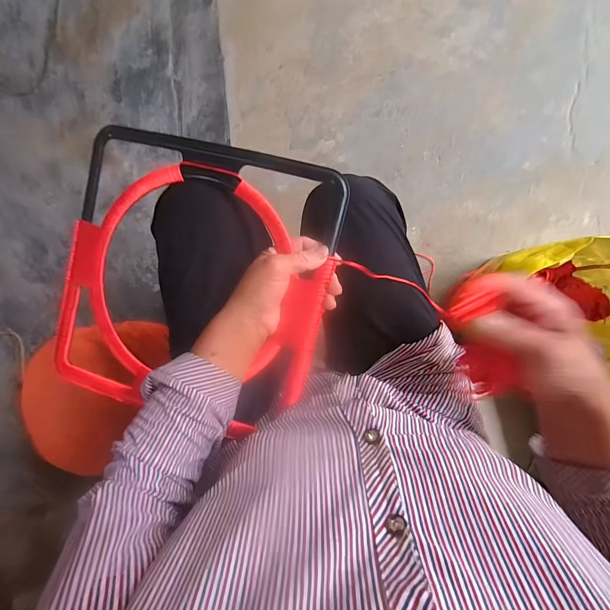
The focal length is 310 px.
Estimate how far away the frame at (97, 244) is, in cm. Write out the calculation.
Edges: (195, 139), (137, 405)
Actual size ≈ 32.7 cm
Size in pixels = √((195 − 137)² + (405 − 139)²) = 272 px
Depth = focal length × actual size ÷ size in pixels = 310 × 32.7 ÷ 272 = 37.3 cm
